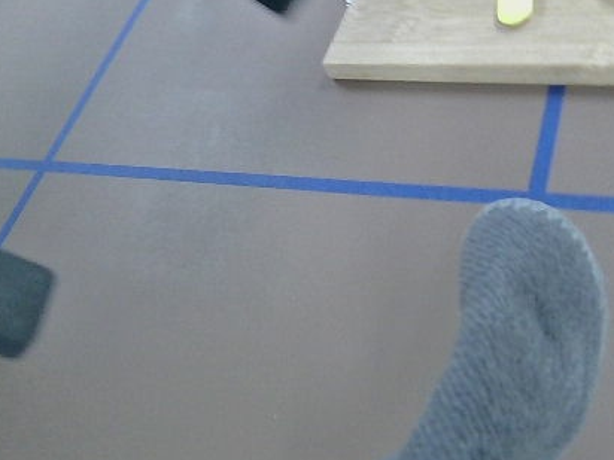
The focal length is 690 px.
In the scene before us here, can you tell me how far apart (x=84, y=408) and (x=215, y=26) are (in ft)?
1.07

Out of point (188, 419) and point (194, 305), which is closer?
point (188, 419)

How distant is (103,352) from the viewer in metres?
0.45

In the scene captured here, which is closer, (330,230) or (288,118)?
(330,230)

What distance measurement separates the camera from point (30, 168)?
23.02 inches

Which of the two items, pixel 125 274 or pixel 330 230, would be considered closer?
pixel 330 230

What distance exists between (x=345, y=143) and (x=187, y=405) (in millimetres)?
190

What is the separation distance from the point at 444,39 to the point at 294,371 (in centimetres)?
23.3

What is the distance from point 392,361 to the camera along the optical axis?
361mm

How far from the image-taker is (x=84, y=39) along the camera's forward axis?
658mm

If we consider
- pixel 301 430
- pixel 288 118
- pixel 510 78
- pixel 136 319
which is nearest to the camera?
pixel 301 430

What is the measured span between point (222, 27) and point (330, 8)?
0.10 m

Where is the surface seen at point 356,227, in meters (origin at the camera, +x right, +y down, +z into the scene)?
(0.030, -0.002, 0.415)

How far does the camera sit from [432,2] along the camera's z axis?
0.47m

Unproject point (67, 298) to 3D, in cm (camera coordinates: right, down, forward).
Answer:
(-16.4, 4.7, 48.7)

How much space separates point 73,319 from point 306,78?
23.2cm

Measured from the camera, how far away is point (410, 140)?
43.2 centimetres

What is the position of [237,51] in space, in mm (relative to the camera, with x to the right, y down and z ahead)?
(-55, -144, 553)

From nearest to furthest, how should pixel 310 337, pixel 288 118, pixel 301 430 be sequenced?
pixel 301 430, pixel 310 337, pixel 288 118

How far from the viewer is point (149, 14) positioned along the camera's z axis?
63.6cm

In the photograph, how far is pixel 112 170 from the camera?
54.0 centimetres

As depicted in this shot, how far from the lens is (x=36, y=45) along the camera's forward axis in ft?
2.26

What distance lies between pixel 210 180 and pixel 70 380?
15.9cm
